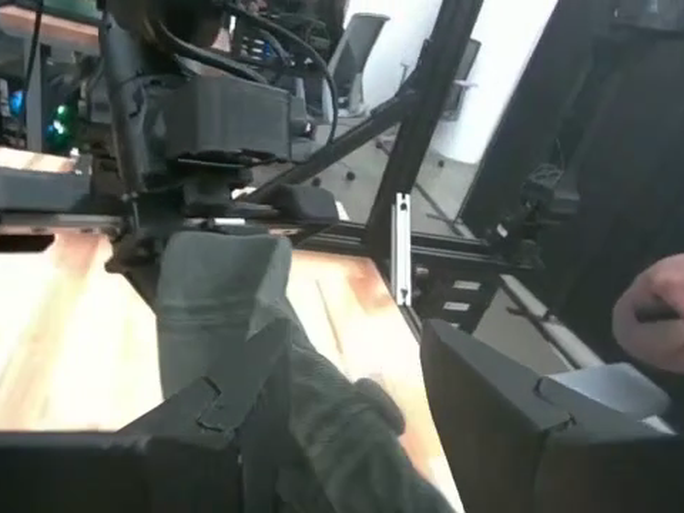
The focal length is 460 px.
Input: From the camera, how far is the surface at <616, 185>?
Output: The depth is 215.5 cm.
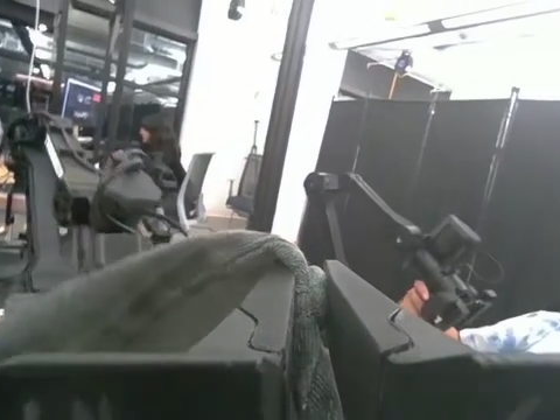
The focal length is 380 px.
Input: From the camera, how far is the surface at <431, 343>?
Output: The depth is 6.1 cm.
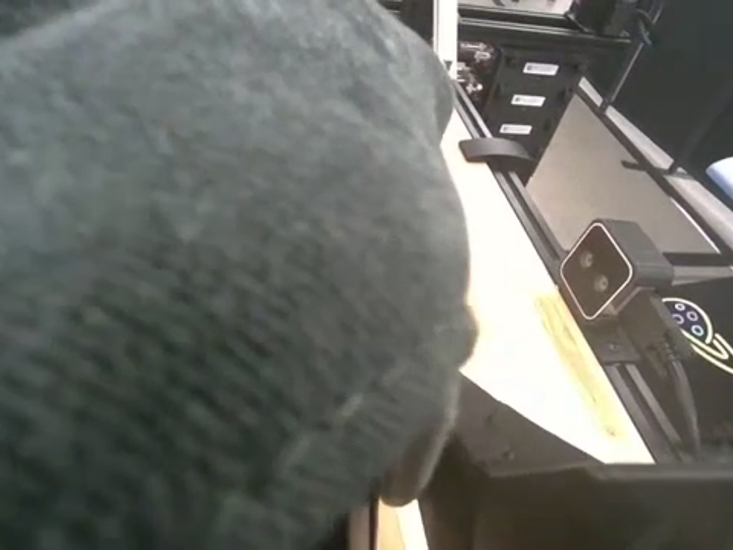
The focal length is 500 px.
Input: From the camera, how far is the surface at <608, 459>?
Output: The depth is 23.5 cm.
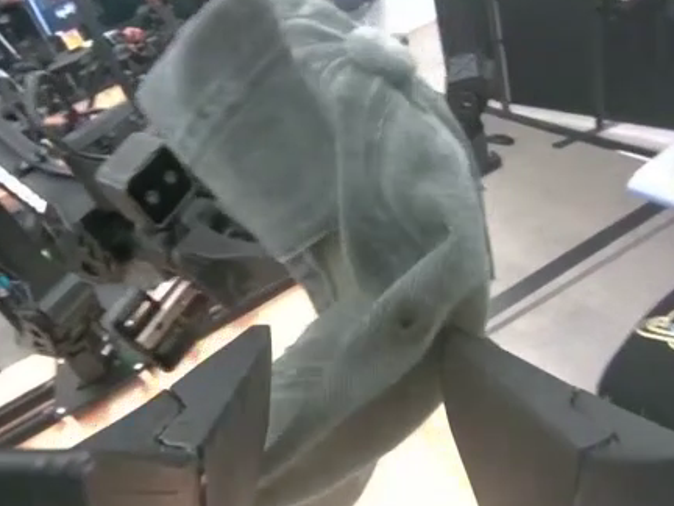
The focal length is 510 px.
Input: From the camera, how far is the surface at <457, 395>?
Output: The depth is 9.5 cm.
